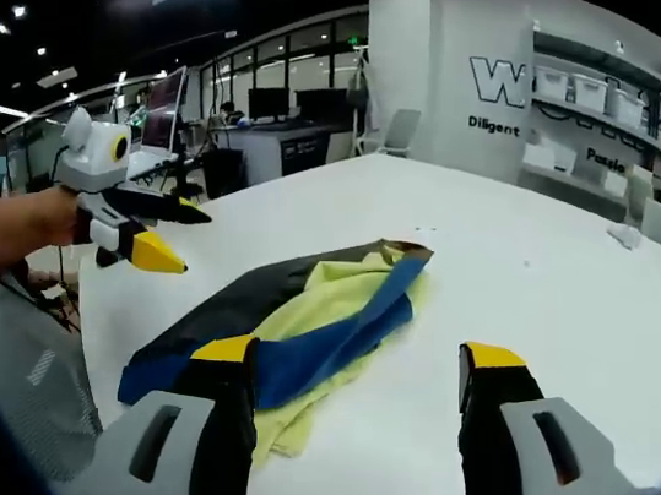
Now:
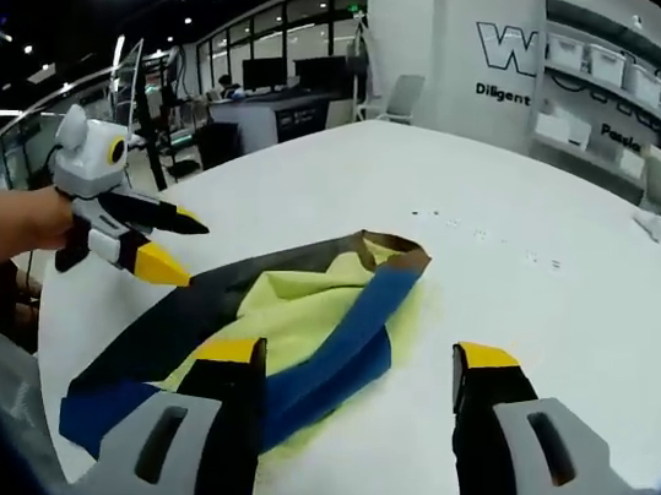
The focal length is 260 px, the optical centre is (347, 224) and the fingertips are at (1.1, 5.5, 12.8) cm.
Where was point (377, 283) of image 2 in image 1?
[395, 270]
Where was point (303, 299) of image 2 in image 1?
[342, 281]
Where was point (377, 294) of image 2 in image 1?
[394, 278]
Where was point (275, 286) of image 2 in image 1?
[325, 271]
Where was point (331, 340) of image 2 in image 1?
[359, 314]
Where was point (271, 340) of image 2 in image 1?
[318, 313]
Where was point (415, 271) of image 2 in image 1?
[421, 260]
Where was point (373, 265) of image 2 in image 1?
[391, 262]
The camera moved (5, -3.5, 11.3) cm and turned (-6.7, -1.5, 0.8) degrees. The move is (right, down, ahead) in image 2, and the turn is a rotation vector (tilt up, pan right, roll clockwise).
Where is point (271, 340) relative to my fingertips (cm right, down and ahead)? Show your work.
Match in image 1: (318, 313)
Lens distortion: too large to triangulate
Depth by eye ≈ 18.2 cm
Right of the camera ≈ -5.9 cm
Down from the camera ≈ 9.0 cm
Offset = (right, down, depth) - fingertips = (-5.9, 9.0, 18.2) - (1.1, 5.5, 12.8) = (-7.0, 3.5, 5.4) cm
Is that point where the fingertips would close? no
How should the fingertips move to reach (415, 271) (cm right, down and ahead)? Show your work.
Match in image 1: (421, 260)
Lens distortion: small
Without the rotation = (421, 260) rotated by (6.7, 1.5, -0.8) degrees = (428, 228)
Shift in y = 228 - 271 = -43 px
Pixels from centre = 228 - 224 = 4 px
Depth = (focal length * move down - pixels from centre * move ahead) / shift = (260 * (-3.5) - 4 * 11.3) / (-43) = (-910 - 45.2) / (-43) = -955.2 / (-43) = 22.2 cm
Right of the camera ≈ 5.9 cm
Down from the camera ≈ 4.2 cm
Offset = (right, down, depth) - fingertips = (5.9, 4.2, 22.2) - (1.1, 5.5, 12.8) = (4.8, -1.3, 9.4) cm
Is that point where the fingertips would close? no
